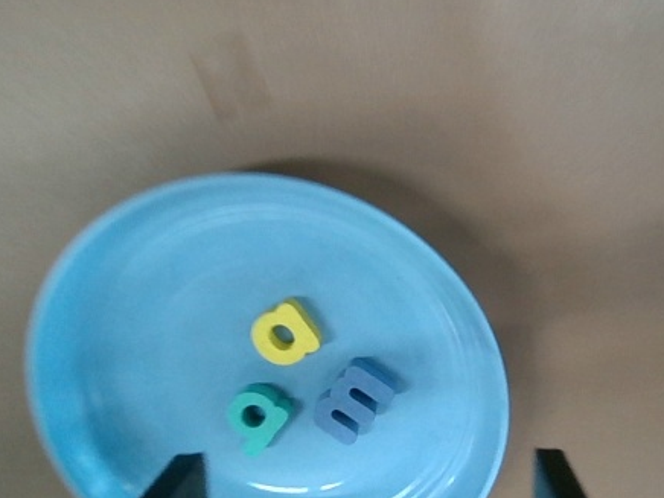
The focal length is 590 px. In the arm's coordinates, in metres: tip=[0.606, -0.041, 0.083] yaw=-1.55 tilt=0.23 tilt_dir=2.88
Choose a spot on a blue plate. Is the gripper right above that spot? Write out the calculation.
Blue plate: pixel (142, 354)
Spot straight below the gripper: (397, 331)
Gap right in the image: about -0.110 m
Gap up in the image: about -0.012 m
Image right, in the arm's axes = (cos(yaw), sin(yaw)) = (cos(-1.55), sin(-1.55)) = (0.021, -1.000)
Image up, in the arm's axes = (-sin(yaw), cos(yaw)) = (1.000, 0.021)
Move = gap right * image right + gap up * image up = -0.110 * (0.021, -1.000) + (-0.012) * (1.000, 0.021) = (-0.014, 0.110) m
Goal = tip + move = (0.606, -0.041) + (-0.014, 0.110) = (0.592, 0.069) m
Length of the move = sqrt((-0.014)^2 + 0.110^2) = 0.111 m
Lined up (within 0.02 m)? 0.111 >= 0.02, so no
